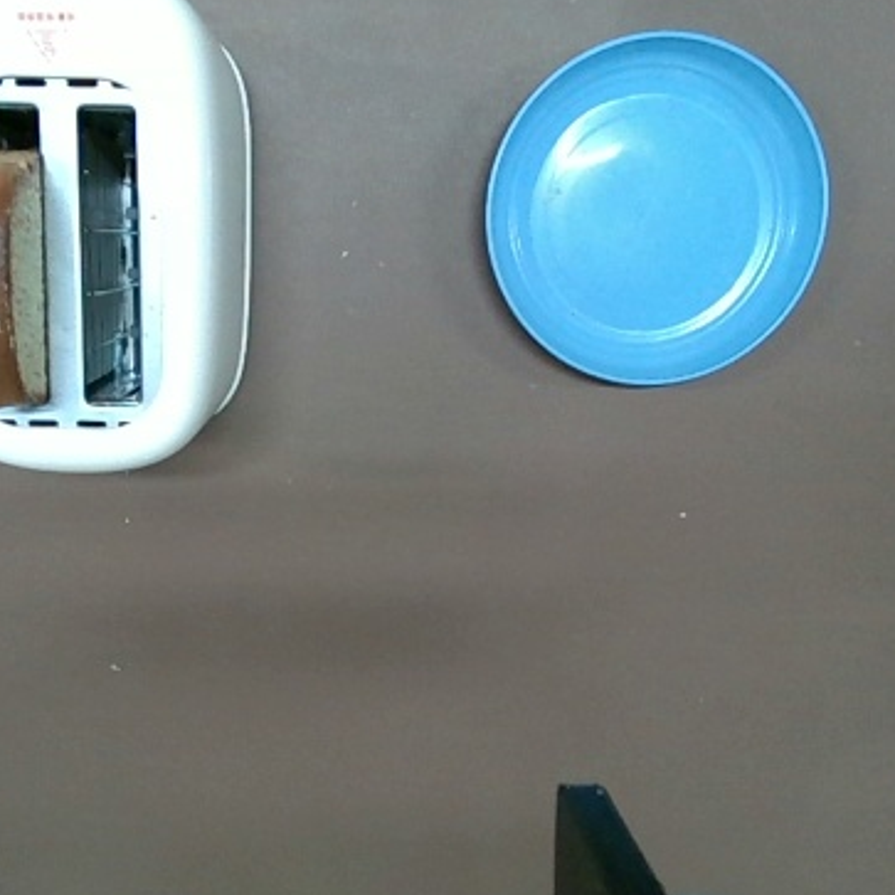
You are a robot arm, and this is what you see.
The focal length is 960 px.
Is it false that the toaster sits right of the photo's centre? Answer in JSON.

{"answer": "yes"}

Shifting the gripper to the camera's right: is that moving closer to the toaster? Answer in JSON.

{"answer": "no"}

